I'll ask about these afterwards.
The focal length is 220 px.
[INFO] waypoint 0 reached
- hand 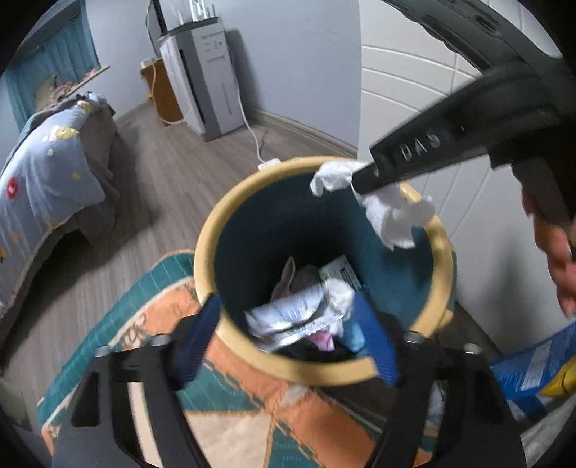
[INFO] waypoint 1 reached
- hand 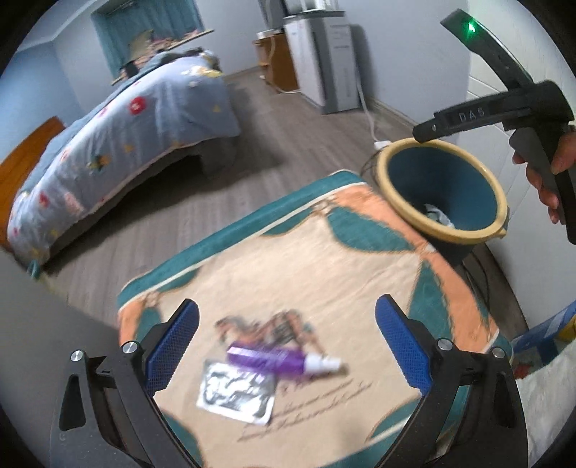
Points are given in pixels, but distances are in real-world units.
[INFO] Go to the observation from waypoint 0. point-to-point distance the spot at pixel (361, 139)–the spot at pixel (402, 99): 5.5 inches
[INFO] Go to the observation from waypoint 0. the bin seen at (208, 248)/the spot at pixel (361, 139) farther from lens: the spot at pixel (361, 139)
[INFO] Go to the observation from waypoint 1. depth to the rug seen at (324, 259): 11.7 inches
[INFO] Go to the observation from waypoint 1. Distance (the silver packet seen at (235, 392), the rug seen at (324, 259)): 8.3 inches
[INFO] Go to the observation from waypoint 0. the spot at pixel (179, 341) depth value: 2.6 inches
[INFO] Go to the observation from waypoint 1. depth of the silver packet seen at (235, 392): 8.2 inches
